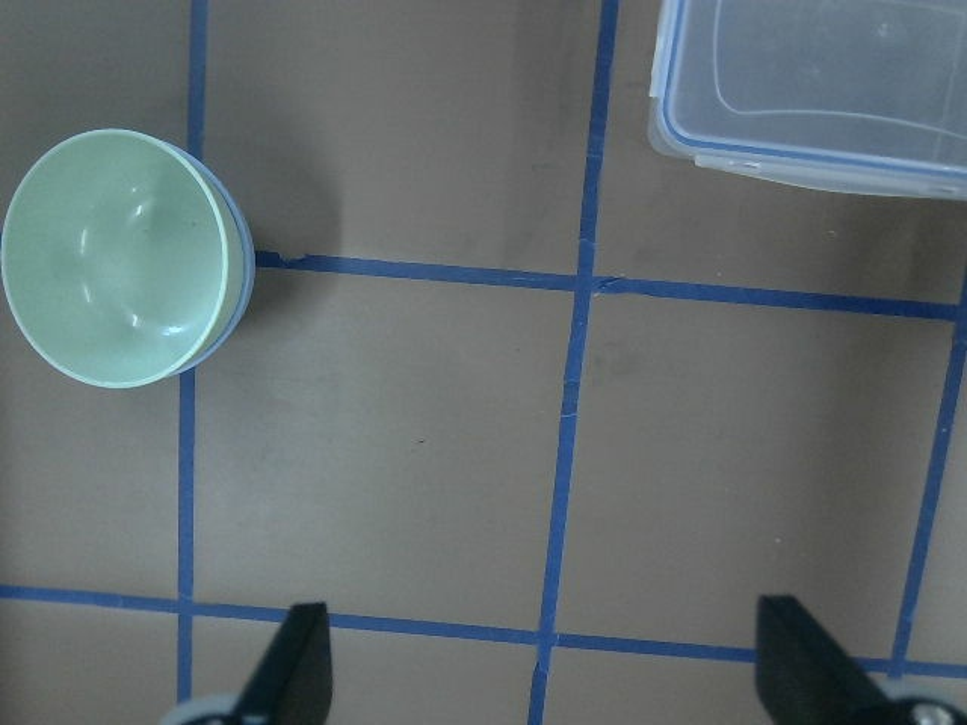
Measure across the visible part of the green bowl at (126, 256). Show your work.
Physical span ≈ 14.0 cm
Opposite edges: (34, 346), (208, 172)
Span in the image = sqrt((208 - 34)^2 + (346 - 172)^2) = 246 px
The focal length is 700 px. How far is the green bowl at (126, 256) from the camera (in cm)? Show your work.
Distance from the camera = focal length * physical span / span in the image = 700 * 14.0 / 246 = 39.8 cm
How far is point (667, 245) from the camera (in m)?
0.432
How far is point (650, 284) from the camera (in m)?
0.436
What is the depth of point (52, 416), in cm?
46.3
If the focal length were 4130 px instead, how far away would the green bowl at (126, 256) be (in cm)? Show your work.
Distance from the camera = focal length * physical span / span in the image = 4130 * 14.0 / 246 = 235.0 cm
